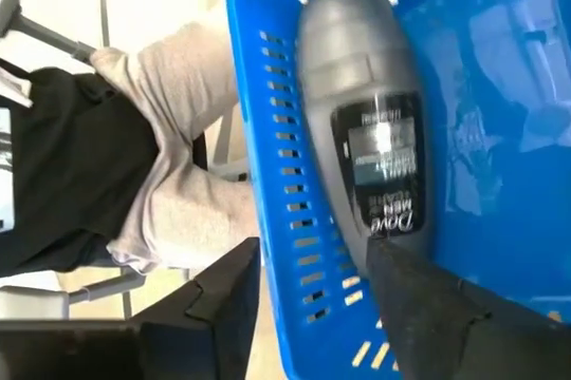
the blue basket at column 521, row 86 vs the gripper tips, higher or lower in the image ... higher
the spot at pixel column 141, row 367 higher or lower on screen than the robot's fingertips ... lower
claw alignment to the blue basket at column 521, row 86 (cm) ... 7 right; 5 up
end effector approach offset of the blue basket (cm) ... 3
